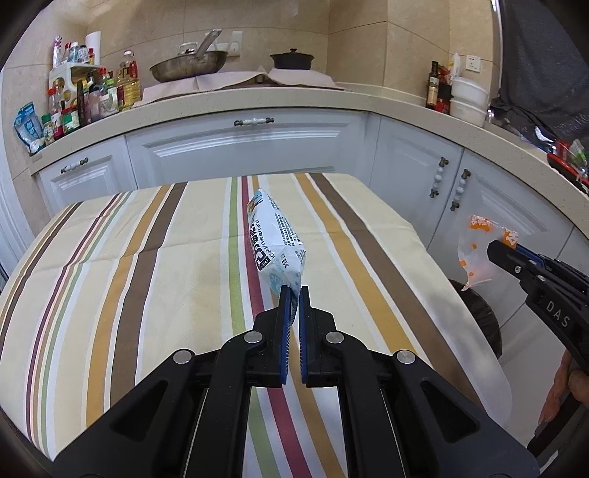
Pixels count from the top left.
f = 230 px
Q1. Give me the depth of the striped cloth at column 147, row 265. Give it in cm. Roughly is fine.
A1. 23 cm

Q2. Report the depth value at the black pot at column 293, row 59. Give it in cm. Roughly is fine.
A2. 70 cm

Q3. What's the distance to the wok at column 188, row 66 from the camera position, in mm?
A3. 537 mm

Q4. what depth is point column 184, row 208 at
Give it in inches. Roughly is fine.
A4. 13 in

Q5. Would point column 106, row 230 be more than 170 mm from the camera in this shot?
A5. Yes

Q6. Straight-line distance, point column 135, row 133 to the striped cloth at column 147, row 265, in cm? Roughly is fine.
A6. 48 cm

